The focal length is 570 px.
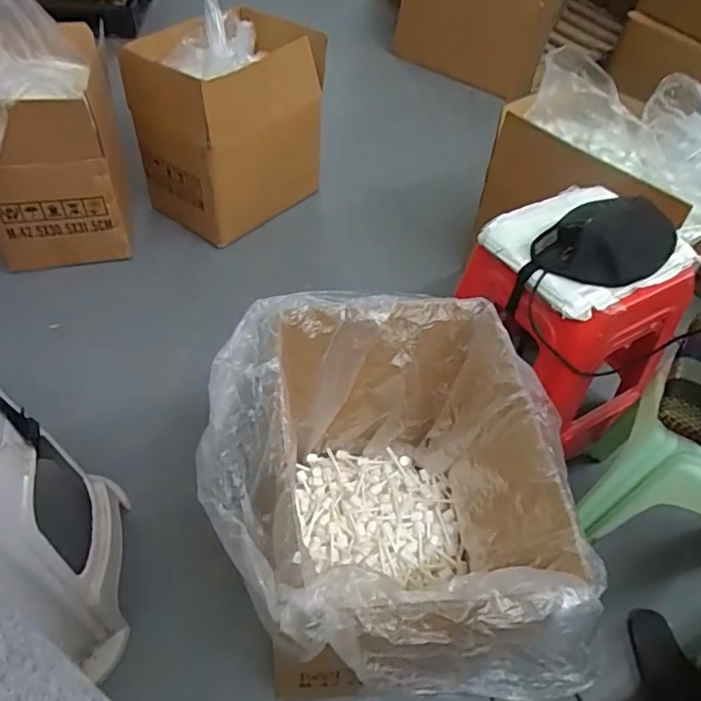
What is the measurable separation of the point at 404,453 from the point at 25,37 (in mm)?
1375

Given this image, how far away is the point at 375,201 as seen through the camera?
1827 millimetres

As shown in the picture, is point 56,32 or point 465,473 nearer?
point 465,473

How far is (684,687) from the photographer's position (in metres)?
0.97

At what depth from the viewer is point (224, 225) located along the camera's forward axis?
1.61 m

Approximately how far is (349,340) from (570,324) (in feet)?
1.17

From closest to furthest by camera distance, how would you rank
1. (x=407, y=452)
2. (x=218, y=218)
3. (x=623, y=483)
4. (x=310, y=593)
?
(x=310, y=593)
(x=623, y=483)
(x=407, y=452)
(x=218, y=218)

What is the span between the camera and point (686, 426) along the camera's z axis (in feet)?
2.52

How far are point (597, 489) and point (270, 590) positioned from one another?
1.967ft

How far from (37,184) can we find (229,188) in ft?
1.49

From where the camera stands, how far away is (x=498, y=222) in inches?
39.33

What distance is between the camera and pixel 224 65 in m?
1.41

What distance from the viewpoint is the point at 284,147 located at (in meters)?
1.54

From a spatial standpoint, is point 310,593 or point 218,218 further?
point 218,218

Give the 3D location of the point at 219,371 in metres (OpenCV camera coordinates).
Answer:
(-0.180, 0.029, 0.786)

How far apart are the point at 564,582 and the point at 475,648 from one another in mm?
116

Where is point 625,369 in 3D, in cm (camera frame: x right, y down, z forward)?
(61.1, 4.2, 127.7)

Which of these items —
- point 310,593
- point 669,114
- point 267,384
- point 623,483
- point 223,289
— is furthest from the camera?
point 223,289

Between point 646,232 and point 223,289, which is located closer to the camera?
point 646,232

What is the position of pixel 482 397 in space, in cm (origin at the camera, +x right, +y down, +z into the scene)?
(18.9, 6.8, 82.0)

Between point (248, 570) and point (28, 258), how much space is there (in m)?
1.30

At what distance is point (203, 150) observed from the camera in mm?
1423

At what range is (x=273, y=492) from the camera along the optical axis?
2.236ft
